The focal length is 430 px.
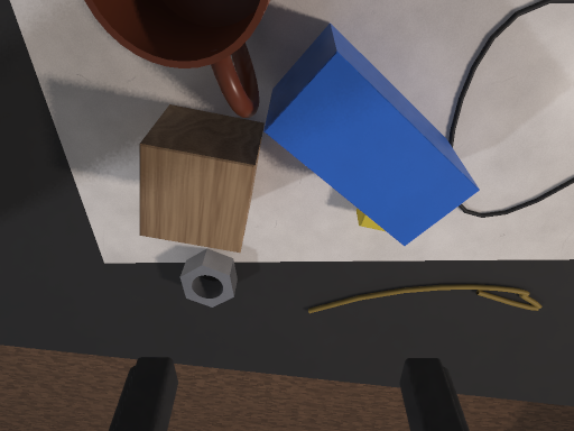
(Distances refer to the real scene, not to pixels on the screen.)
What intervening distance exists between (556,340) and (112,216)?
0.390m

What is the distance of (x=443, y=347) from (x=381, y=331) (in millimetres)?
61

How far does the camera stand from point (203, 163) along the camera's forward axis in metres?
0.229

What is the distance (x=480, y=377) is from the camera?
1.361 ft

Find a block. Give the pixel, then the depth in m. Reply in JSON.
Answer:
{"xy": [366, 139], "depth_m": 0.211}

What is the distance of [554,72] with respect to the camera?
25.5cm

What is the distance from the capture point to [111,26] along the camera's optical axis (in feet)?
0.578

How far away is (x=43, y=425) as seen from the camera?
190.2cm

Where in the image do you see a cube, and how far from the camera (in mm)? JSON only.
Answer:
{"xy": [198, 177], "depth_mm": 234}

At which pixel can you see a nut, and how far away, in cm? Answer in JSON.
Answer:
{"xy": [206, 286], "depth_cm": 35.1}

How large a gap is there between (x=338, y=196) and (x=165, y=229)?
12.3 cm

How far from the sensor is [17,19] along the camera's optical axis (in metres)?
0.250

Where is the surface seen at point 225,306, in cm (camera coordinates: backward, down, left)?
(-37.5, 7.9, 5.3)

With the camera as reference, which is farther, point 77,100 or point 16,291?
point 16,291

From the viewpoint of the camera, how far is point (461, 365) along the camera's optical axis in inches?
15.97

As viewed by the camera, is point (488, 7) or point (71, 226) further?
point (71, 226)

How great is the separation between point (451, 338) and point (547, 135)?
196mm

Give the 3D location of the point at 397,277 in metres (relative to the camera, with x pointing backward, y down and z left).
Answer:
(-0.348, 0.050, -0.089)

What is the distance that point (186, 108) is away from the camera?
27.3cm

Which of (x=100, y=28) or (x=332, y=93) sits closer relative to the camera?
(x=332, y=93)
